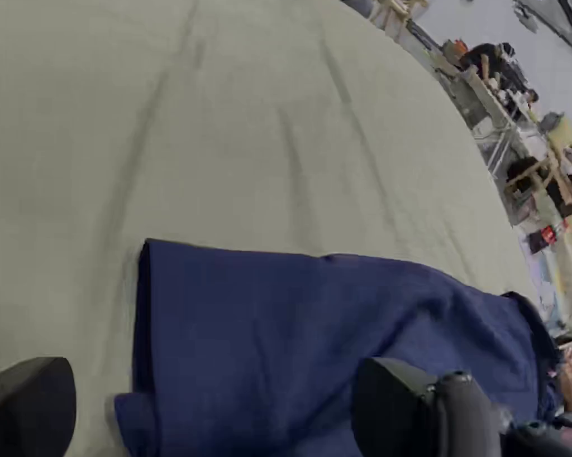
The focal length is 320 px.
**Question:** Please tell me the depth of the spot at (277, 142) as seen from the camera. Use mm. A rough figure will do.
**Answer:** Roughly 274 millimetres.

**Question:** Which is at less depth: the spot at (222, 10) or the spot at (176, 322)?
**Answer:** The spot at (176, 322).

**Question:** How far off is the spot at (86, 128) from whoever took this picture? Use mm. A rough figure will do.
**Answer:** Roughly 173 millimetres.

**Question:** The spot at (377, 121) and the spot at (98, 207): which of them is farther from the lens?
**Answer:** The spot at (377, 121).

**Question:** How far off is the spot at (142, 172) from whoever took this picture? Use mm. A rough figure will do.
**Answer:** Roughly 183 millimetres.

